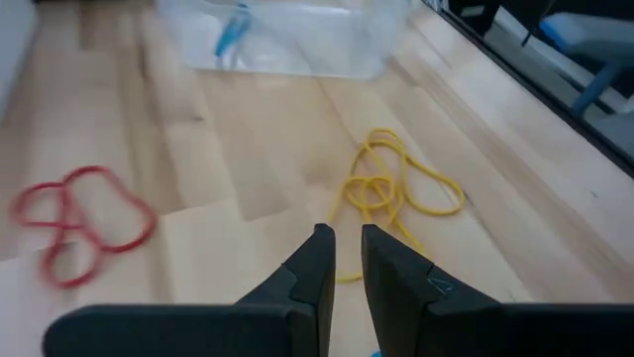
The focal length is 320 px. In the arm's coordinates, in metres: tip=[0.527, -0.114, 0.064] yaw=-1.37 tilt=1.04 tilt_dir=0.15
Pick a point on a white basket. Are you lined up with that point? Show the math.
White basket: at (307, 39)
Spot straight below the gripper: (329, 305)
Offset right in the image ≈ -0.017 m
Offset up in the image ≈ 0.244 m
Image right, in the arm's axes = (cos(yaw), sin(yaw)) = (cos(-1.37), sin(-1.37)) = (0.199, -0.980)
Image up, in the arm's axes = (-sin(yaw), cos(yaw)) = (0.980, 0.199)
Move = offset right * image right + offset up * image up = -0.017 * (0.199, -0.980) + 0.244 * (0.980, 0.199) = (0.236, 0.065) m
New position = tip + move = (0.527, -0.114) + (0.236, 0.065) = (0.763, -0.049) m
Length of the move = sqrt(0.236^2 + 0.065^2) = 0.245 m
Lined up (within 0.02 m)? 0.245 >= 0.02, so no
